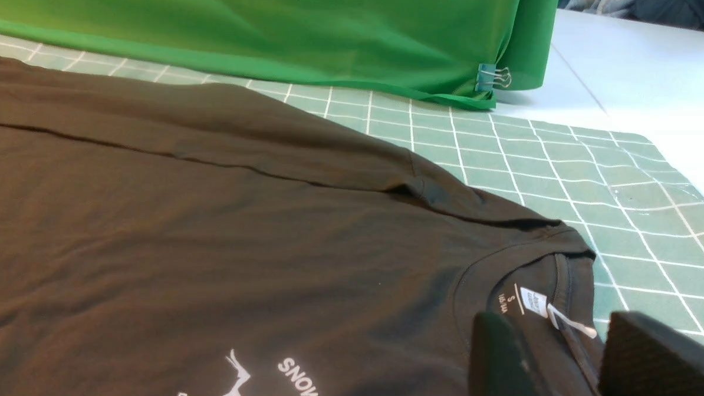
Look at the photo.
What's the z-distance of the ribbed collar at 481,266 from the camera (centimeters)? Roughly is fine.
39
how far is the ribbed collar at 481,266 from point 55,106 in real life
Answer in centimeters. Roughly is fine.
42
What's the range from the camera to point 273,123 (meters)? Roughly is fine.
0.51
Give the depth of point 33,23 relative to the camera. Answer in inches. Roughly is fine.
25
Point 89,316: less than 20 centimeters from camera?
nope
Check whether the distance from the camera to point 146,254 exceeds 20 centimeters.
yep
